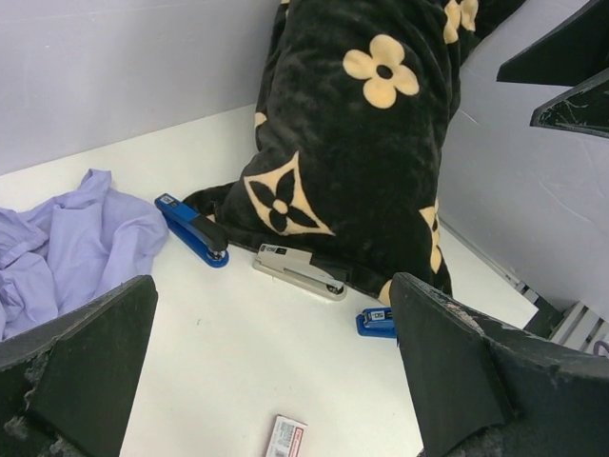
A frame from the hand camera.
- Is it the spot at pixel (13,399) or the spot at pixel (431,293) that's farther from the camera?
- the spot at pixel (431,293)
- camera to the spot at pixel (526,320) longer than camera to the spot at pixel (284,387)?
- yes
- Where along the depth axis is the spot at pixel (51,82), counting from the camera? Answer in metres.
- 0.592 m
